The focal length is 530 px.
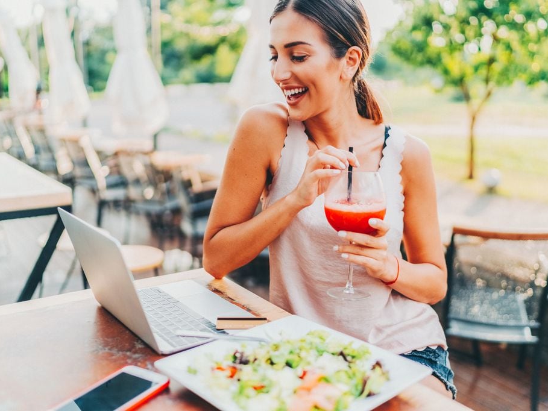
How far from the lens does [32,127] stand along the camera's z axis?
7925mm

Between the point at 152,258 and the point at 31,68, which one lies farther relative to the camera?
the point at 31,68

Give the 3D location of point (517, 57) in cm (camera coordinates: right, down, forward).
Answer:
(170, -103, 367)

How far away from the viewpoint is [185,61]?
12.5m

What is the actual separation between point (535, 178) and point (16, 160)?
160 inches

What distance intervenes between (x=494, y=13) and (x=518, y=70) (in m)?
0.43

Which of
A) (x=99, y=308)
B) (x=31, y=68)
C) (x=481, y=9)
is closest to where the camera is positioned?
(x=99, y=308)

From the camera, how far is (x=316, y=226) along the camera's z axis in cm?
143

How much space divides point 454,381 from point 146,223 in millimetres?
3970

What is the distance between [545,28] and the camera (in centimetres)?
341

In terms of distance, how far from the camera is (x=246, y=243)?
1.39 metres

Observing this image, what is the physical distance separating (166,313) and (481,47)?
138 inches

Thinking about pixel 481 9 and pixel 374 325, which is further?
pixel 481 9

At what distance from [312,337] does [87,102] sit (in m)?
7.43

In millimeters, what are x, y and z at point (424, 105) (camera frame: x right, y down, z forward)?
(1787, -1183, 6251)

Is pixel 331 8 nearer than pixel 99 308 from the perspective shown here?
No

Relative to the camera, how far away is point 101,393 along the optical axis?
792 millimetres

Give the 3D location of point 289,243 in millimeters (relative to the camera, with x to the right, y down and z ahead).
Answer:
(44, 105, 1471)

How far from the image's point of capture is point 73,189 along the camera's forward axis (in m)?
6.68

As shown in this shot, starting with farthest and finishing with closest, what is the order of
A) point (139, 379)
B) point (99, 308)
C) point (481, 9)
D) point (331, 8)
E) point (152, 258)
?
point (481, 9), point (152, 258), point (331, 8), point (99, 308), point (139, 379)

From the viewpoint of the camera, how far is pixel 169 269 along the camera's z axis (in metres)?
4.26

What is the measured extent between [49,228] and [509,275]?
2.75 meters

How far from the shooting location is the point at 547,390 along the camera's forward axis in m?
2.65
